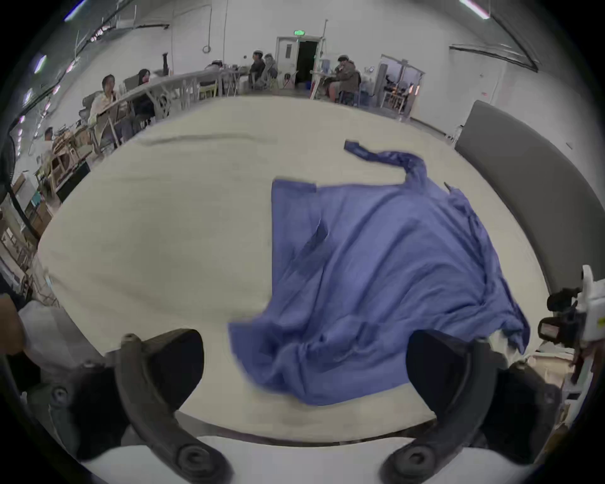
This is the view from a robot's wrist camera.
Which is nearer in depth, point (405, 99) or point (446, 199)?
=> point (446, 199)
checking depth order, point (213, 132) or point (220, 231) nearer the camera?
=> point (220, 231)
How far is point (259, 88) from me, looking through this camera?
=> 319.8 centimetres
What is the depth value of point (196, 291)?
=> 17.9 centimetres
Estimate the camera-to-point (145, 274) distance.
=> 17.8 centimetres
